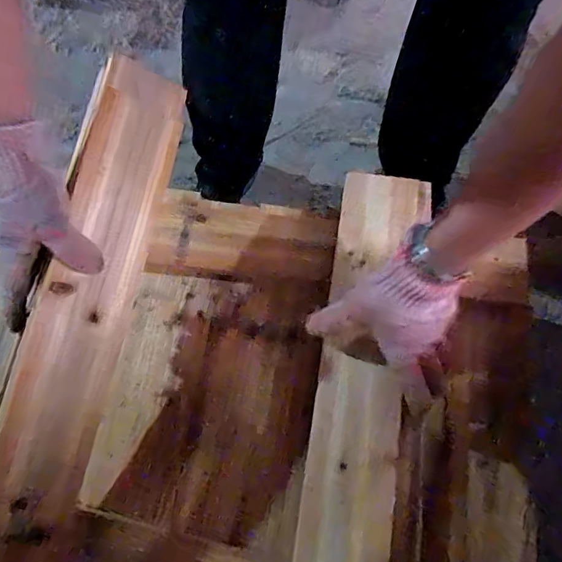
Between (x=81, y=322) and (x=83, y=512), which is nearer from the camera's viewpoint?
(x=81, y=322)

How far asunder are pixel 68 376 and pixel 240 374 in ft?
0.680

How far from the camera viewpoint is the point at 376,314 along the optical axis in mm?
429

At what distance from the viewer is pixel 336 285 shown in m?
0.518

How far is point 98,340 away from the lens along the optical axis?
0.397 meters

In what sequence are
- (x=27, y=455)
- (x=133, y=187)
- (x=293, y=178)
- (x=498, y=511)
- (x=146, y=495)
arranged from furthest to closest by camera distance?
(x=293, y=178)
(x=498, y=511)
(x=146, y=495)
(x=133, y=187)
(x=27, y=455)

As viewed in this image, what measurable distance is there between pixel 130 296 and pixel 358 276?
248 millimetres

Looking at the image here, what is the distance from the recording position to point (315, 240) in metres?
0.578

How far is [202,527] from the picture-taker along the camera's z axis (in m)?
0.465

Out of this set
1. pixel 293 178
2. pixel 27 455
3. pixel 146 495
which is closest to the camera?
pixel 27 455

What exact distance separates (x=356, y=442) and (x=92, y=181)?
357mm

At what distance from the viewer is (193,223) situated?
1.845ft

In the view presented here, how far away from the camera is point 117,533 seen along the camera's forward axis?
44.2 centimetres

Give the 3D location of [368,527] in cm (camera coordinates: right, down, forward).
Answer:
(7.9, 23.2, 44.0)

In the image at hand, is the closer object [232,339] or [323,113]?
[232,339]

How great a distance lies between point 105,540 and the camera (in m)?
0.435

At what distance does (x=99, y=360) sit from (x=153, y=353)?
12.6 centimetres

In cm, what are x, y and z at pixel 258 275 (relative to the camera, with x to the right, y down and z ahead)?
(-3.1, -0.7, 56.7)

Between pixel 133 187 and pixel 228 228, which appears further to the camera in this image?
pixel 228 228

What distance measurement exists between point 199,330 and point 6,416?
0.233 m

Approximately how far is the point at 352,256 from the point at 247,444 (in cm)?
24.0

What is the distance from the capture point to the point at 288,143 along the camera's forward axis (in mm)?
936

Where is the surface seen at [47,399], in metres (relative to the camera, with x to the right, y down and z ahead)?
(-0.204, 0.103, 0.370)
